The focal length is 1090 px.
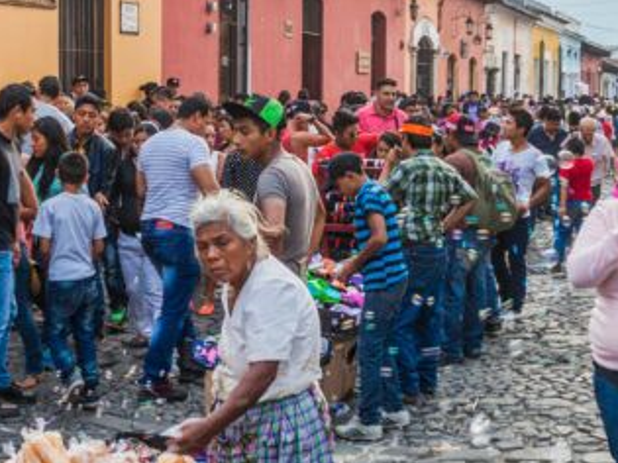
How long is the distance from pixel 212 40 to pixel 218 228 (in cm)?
1351

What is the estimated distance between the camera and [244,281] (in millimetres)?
3725

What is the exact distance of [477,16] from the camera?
35513 millimetres

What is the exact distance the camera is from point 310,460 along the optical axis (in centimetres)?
372

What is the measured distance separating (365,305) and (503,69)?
34.9m

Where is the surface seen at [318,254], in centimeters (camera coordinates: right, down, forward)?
(6, 16, 805)

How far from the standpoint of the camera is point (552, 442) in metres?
6.45

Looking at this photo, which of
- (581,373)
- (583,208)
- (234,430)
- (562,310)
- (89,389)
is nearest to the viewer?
(234,430)

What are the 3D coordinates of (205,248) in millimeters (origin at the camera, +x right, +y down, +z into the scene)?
(-349, 55, 3651)

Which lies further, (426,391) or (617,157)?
(617,157)

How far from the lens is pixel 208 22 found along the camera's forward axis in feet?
54.5

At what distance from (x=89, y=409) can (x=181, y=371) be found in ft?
2.80

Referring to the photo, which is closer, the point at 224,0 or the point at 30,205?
the point at 30,205

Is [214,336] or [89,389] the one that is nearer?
[89,389]

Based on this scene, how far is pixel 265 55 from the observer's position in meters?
18.9

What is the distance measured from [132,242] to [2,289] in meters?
2.10

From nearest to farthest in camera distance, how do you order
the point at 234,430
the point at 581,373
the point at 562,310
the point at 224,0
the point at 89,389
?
1. the point at 234,430
2. the point at 89,389
3. the point at 581,373
4. the point at 562,310
5. the point at 224,0

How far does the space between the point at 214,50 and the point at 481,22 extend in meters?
20.9

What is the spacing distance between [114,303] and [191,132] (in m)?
2.39

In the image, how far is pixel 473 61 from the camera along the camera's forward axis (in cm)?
3539

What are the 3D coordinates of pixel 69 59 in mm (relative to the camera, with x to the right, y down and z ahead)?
(-2907, -2083, 13016)

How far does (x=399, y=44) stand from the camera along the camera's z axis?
26.6m

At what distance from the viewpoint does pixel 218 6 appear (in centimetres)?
1697
